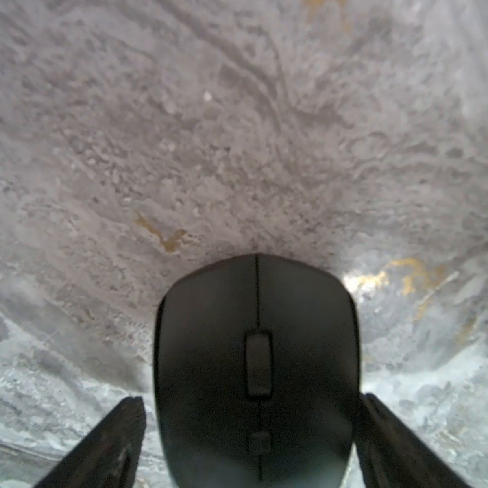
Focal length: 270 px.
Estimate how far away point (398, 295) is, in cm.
8.5
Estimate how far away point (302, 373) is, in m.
0.07
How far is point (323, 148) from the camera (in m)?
0.07
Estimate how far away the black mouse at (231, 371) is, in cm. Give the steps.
Physical size ~ 5.8 cm
Edge pixels: (154, 371), (359, 371)
Size in pixels = 359 - 154 = 205 px
Depth = focal length * physical size / size in pixels = 270 * 5.8 / 205 = 7.6 cm
